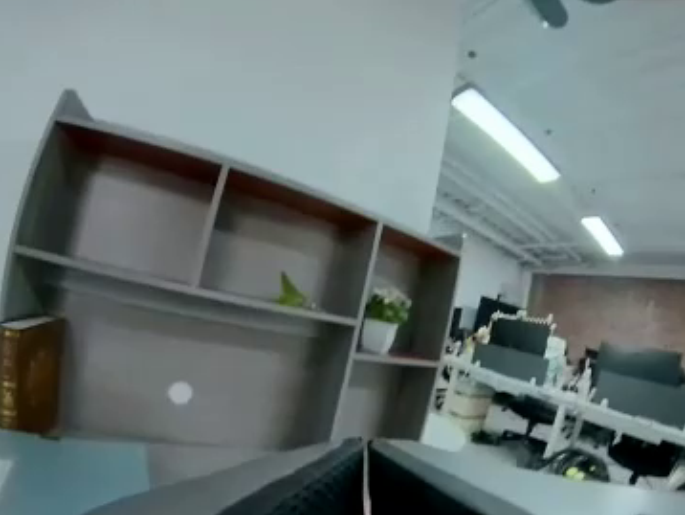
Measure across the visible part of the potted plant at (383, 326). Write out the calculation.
Actual size ≈ 15.1 cm
Edge pixels: (378, 353), (392, 288)
Size in the image = √((392 - 378)² + (353 - 288)²) = 66 px
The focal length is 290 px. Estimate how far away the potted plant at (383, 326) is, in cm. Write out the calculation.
Depth = focal length · actual size / size in the image = 290 · 15.1 / 66 = 66.3 cm
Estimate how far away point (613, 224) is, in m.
3.096
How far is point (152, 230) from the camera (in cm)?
48.7
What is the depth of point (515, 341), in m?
2.423
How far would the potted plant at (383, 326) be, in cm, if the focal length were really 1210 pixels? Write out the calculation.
Depth = focal length · actual size / size in the image = 1210 · 15.1 / 66 = 276.8 cm
